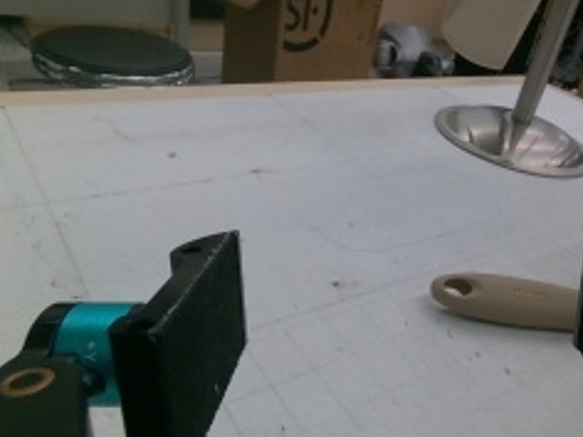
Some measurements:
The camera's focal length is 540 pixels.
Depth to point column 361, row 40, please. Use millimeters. 2017 millimeters.
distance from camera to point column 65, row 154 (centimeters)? 34.4 centimeters.
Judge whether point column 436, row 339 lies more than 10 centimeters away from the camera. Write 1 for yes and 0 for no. 1
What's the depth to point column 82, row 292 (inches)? 9.5 inches.
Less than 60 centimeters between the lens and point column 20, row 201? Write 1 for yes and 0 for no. 1
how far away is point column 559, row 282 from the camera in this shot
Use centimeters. 28.9 centimeters.
